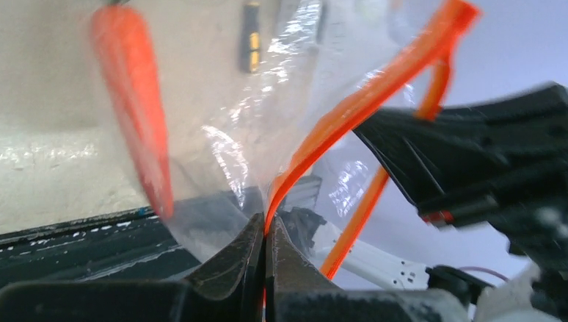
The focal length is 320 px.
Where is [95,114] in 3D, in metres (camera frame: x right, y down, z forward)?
(-0.200, -0.049, 0.335)

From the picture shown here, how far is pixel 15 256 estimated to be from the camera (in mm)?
307

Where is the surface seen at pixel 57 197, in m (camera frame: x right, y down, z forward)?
(-0.236, 0.038, 0.326)

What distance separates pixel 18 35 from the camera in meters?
0.26

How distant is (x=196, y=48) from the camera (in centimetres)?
41.7

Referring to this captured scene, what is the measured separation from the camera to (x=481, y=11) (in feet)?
2.26

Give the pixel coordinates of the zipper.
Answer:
(350, 109)

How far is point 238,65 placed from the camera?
1.617ft

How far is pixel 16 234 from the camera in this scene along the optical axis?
30.4cm

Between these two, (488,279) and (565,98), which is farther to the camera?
(488,279)

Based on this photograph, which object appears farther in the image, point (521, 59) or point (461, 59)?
point (461, 59)

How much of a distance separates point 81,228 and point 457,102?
75.5 centimetres

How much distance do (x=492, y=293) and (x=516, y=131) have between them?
0.32 metres

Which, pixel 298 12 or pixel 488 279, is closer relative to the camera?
pixel 298 12

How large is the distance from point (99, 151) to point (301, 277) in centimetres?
34.6

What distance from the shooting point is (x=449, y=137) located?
19.2cm

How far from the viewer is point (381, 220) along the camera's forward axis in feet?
2.71

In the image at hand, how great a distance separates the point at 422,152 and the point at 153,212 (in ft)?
1.21
